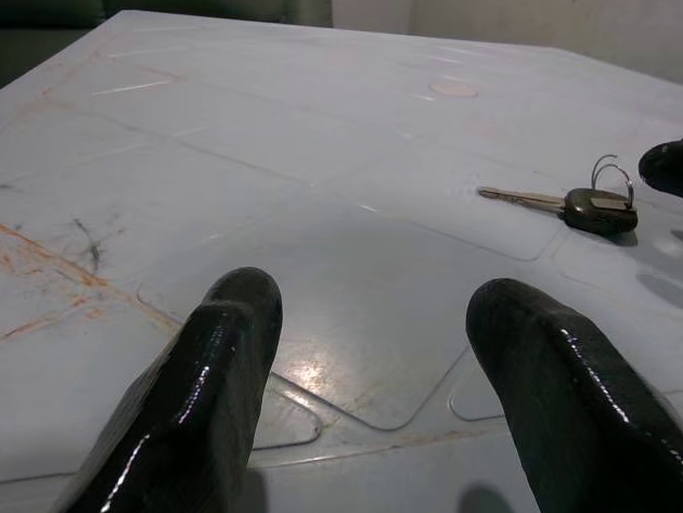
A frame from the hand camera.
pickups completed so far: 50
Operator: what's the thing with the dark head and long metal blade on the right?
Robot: a key
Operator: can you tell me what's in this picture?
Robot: a key on a ring lies on a scuffed white surface, with black gripper fingers reaching in from the edges.
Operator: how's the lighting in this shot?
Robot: it's a bit dim, with a soft glare reflecting off the shiny surface near the bottom middle.
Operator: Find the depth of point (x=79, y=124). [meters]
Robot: 0.281 m
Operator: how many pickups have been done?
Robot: 50 pickups
